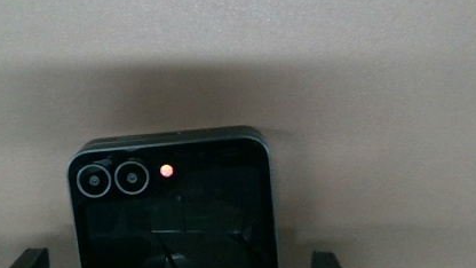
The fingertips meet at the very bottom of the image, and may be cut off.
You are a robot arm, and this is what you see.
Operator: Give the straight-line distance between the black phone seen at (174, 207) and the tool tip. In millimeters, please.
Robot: Approximately 30mm.
